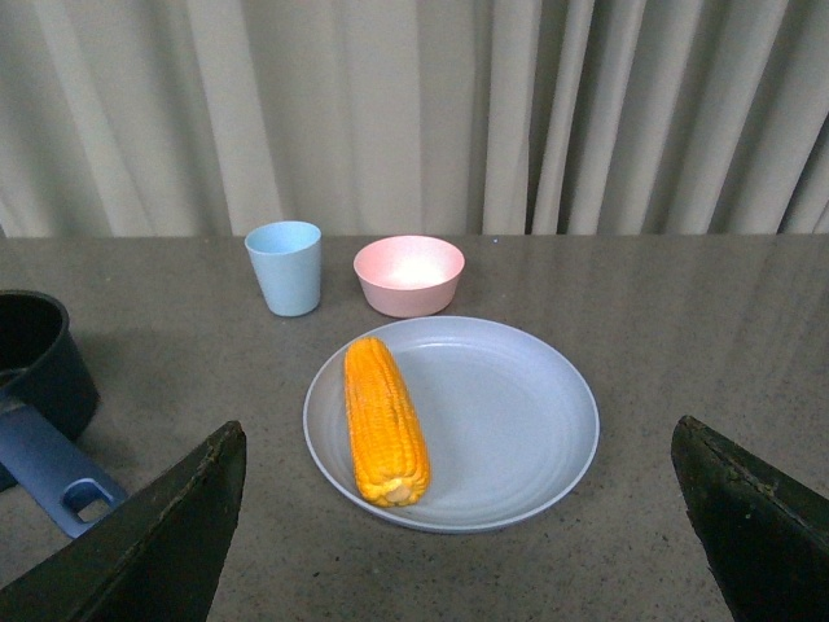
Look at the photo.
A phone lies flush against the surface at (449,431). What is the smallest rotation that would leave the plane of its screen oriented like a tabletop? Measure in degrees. 1
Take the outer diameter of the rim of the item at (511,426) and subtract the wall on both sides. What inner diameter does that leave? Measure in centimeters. 21.4
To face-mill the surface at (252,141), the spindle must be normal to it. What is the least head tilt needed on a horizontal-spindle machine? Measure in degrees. 6
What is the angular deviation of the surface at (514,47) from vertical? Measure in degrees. 3
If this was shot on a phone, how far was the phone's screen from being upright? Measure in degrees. 33
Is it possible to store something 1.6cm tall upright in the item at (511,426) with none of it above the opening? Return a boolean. True
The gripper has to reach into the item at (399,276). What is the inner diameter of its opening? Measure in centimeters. 11.0
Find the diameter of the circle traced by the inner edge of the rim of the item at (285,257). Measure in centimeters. 6.8
